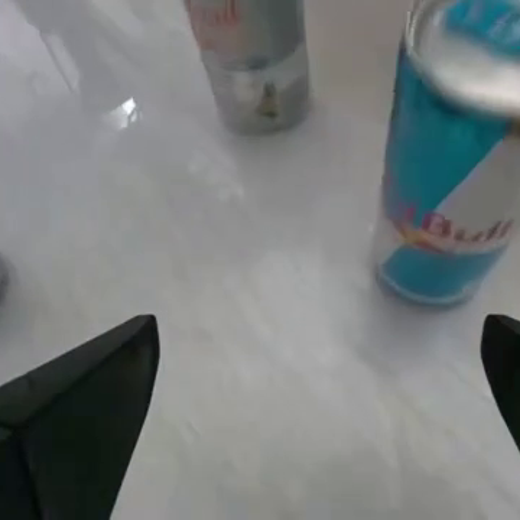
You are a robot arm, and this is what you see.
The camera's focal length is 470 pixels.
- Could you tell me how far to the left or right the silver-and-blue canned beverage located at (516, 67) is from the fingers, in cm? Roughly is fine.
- Just about 4 centimetres to the right.
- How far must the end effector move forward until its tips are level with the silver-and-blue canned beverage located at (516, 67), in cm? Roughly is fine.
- 2 centimetres in the pointing direction.
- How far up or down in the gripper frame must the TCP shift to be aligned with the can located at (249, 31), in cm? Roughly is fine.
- 8 centimetres up.
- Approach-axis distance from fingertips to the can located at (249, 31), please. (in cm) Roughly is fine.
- 14 centimetres along the approach axis.
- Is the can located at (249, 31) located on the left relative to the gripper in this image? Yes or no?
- yes
